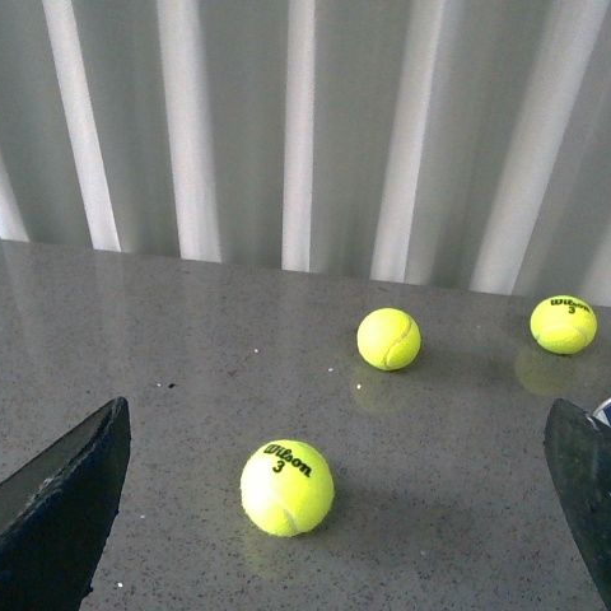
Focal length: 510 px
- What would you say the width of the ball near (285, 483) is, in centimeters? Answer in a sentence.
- A grasp on the ball near (285, 483) requires a jaw opening of about 6.7 cm.
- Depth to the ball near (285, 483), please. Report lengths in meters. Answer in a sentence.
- Measured from the camera, the ball near (285, 483) is 0.351 m away.
